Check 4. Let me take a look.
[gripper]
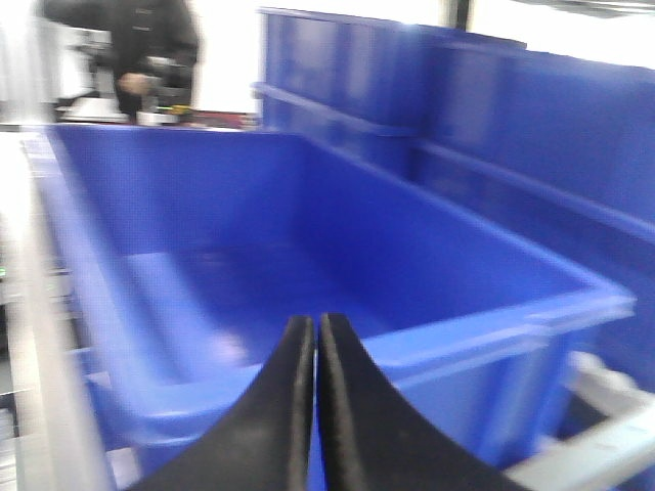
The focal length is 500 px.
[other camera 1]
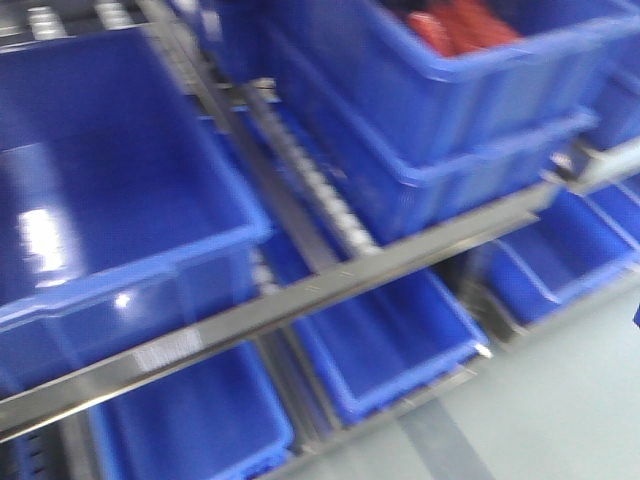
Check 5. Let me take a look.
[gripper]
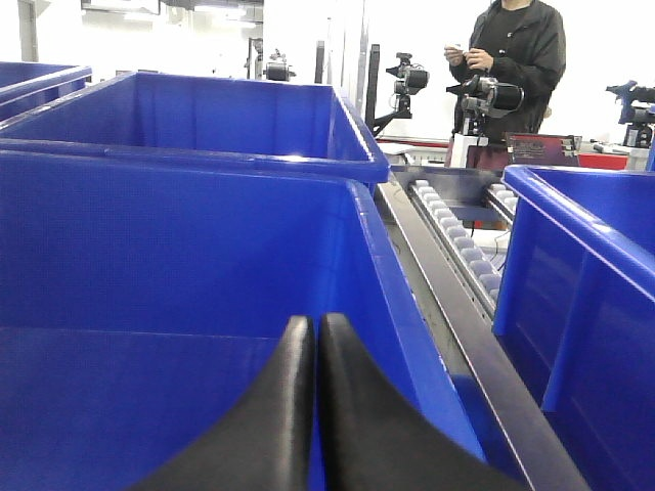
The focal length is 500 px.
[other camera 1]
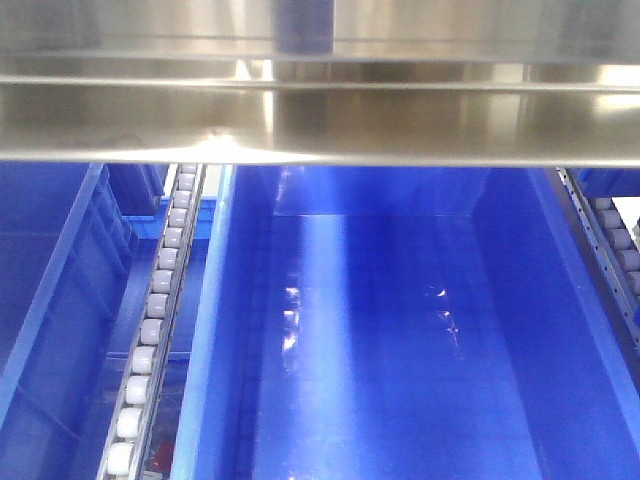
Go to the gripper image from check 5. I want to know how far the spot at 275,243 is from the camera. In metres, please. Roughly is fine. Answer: about 0.43 m
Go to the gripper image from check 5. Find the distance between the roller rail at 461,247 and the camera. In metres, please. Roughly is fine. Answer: about 0.74 m
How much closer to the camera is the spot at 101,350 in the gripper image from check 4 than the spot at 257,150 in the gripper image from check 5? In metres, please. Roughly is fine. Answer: 0.63 m
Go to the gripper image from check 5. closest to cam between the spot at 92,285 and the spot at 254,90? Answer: the spot at 92,285
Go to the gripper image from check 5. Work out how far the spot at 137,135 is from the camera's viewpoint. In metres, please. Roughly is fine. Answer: about 0.84 m
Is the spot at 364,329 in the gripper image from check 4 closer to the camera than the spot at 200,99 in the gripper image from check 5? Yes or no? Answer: yes
